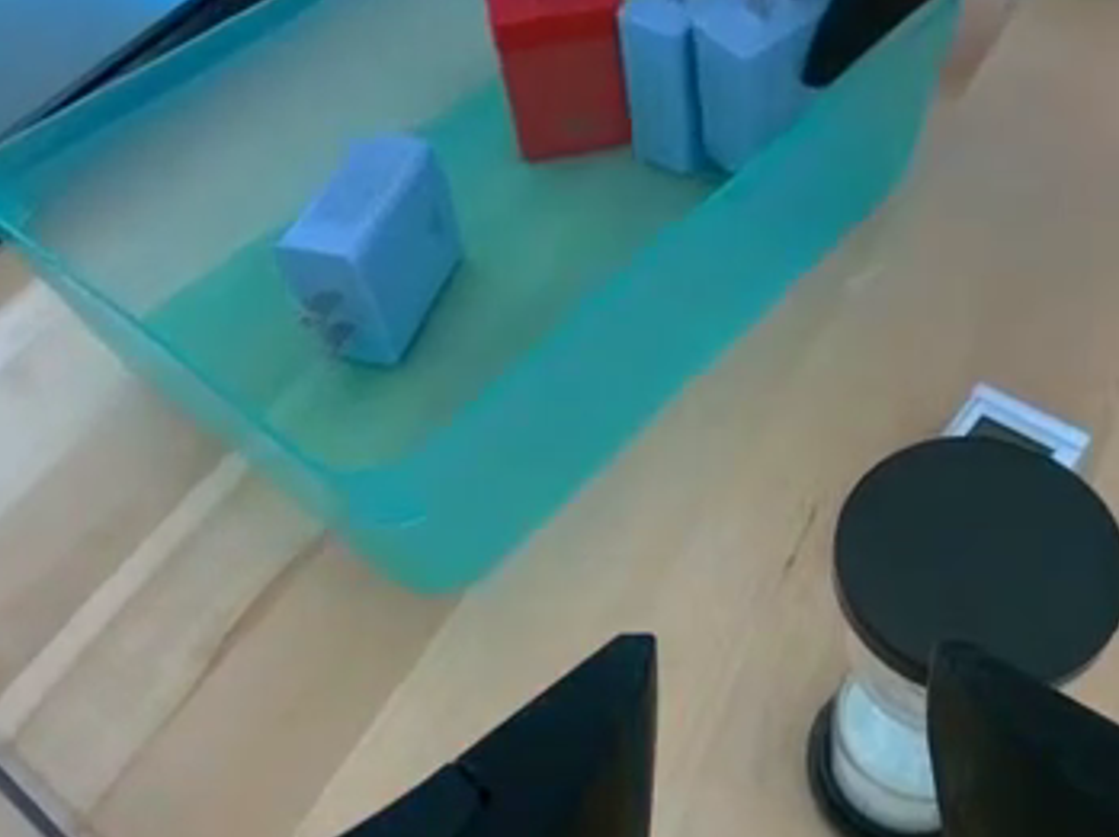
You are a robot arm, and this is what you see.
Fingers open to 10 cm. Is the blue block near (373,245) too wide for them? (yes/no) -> No
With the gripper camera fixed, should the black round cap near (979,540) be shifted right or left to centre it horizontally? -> left
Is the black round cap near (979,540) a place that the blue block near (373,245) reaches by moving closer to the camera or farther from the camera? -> closer
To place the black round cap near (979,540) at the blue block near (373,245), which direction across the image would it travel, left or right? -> left
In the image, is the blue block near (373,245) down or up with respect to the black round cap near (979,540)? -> up
